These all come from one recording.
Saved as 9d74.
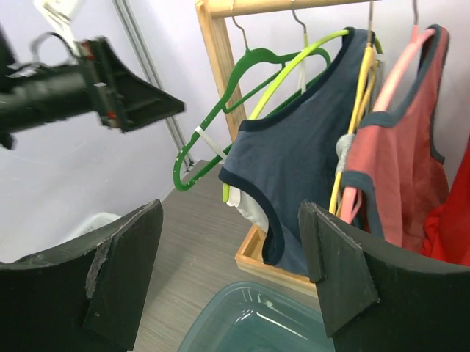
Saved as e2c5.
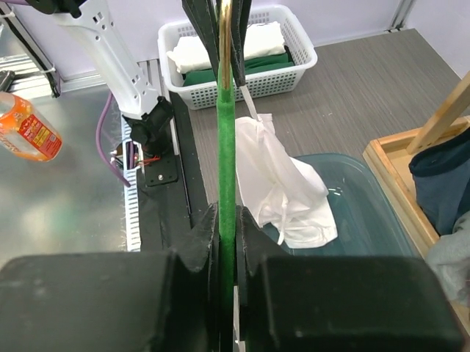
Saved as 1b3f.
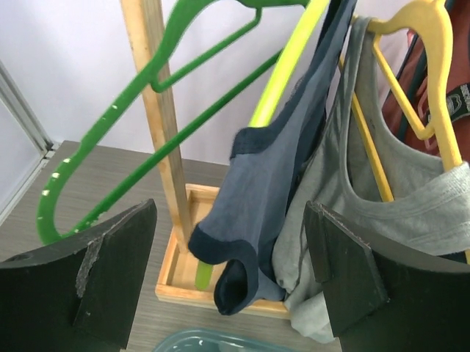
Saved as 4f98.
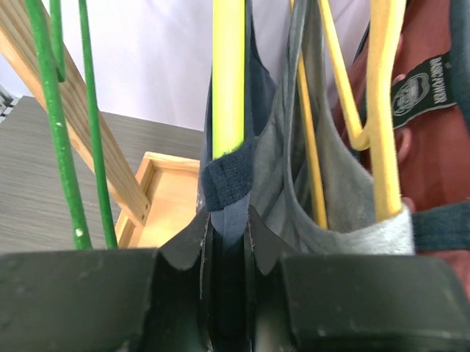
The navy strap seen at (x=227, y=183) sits 0.104 m from the camera.
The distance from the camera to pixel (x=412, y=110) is 0.182 m.
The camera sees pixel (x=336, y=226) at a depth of 0.173 m.
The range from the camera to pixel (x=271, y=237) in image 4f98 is 0.096 m.
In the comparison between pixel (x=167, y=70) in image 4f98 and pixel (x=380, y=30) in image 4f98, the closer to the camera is pixel (x=380, y=30) in image 4f98.
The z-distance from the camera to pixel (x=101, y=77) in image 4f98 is 0.580 m.
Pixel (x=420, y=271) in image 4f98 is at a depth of 0.032 m.
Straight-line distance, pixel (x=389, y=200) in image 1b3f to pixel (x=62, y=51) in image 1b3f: 0.620 m.
